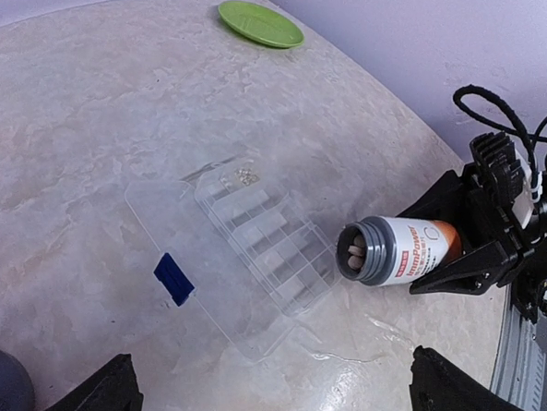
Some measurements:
- In the actual world, pixel 20,302 is how far from pixel 351,213?
[1] 42.7 cm
[2] 28.9 cm
- 2
- which is deeper pixel 351,213 or pixel 239,50
[1] pixel 351,213
[2] pixel 239,50
- 2
- Please report the distance between the lens and pixel 338,332.
[1] 14.9 cm
[2] 23.3 cm
- 2
- By what amount is pixel 360,103 deeper than pixel 429,221?
[1] 14.2 cm
[2] 22.8 cm
- 2
- Depth check: is pixel 20,302 in front of pixel 1,199 from the camera's point of view?
[1] Yes
[2] No
- 1
